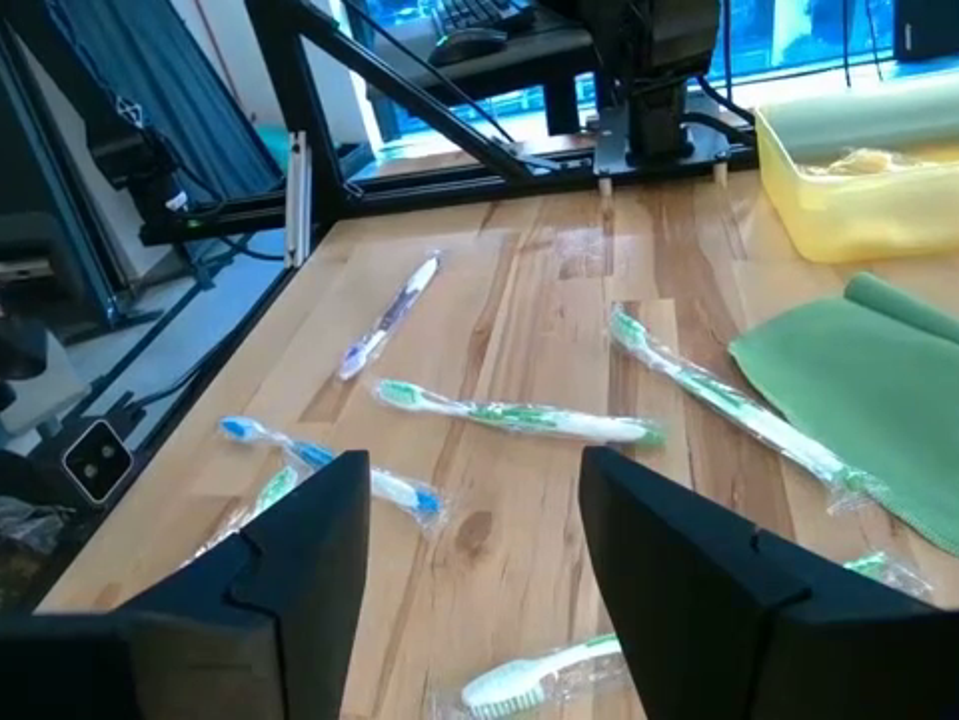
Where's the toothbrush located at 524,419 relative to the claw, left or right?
right
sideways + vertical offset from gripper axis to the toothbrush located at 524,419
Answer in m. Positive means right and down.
(0.050, 0.118)
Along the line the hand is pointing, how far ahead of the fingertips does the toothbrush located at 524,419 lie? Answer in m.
0.263
